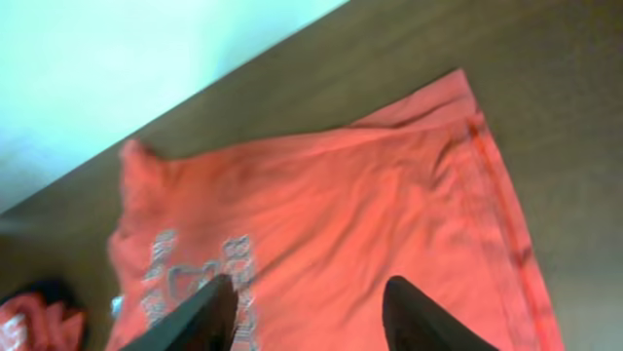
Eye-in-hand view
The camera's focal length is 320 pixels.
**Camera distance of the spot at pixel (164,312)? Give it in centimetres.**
Approximately 52.4 centimetres

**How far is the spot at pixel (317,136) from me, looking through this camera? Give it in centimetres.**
Approximately 44.4 centimetres

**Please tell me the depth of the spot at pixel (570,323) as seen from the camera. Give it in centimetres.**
Approximately 28.5 centimetres

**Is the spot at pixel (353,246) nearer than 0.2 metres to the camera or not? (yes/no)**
No

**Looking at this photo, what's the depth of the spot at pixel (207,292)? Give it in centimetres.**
Approximately 7.7 centimetres

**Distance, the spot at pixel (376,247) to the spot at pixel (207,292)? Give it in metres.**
Approximately 0.326 metres

